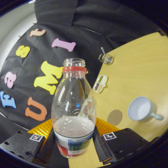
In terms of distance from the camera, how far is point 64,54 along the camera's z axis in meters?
0.777

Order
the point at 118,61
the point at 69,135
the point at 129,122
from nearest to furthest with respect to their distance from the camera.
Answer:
the point at 69,135 → the point at 129,122 → the point at 118,61

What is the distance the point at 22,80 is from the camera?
2.216ft

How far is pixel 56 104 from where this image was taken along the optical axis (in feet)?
0.265

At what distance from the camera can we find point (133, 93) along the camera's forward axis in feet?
0.875

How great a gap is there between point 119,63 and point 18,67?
1094mm

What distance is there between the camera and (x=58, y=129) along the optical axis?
0.073 m

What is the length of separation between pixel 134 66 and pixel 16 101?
1211 mm

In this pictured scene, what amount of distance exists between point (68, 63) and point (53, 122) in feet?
0.304

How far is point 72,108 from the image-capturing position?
3.06 inches

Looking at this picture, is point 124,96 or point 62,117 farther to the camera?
point 124,96

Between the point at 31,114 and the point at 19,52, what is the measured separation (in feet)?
3.164

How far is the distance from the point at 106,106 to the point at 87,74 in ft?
1.705

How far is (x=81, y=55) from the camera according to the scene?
828 millimetres

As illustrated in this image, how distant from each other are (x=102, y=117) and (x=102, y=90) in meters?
0.242

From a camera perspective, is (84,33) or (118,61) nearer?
(118,61)

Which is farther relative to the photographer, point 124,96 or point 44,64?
point 44,64

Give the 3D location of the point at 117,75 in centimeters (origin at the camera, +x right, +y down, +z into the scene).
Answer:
(22.1, -6.4, 45.8)

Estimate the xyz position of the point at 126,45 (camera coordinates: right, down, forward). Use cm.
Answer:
(35.2, -34.0, 44.0)

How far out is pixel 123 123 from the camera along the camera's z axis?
22.2cm

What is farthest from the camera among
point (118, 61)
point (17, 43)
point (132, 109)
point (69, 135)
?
point (17, 43)

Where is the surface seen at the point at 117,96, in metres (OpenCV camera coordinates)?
(0.181, 0.073, 0.362)

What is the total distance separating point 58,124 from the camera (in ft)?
0.250
